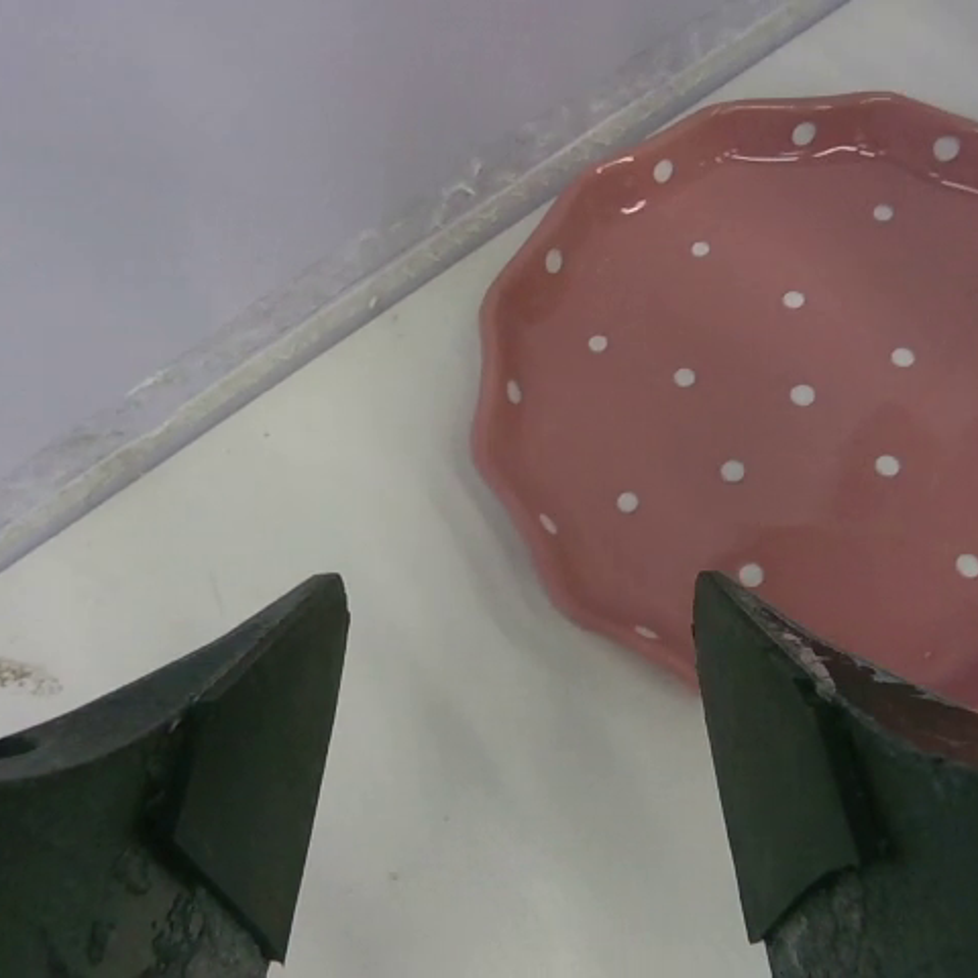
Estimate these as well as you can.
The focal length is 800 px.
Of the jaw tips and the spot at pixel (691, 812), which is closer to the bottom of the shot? The spot at pixel (691, 812)
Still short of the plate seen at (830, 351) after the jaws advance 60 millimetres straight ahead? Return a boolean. True
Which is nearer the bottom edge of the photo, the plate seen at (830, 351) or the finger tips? The finger tips
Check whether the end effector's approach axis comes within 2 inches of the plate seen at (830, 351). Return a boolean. False
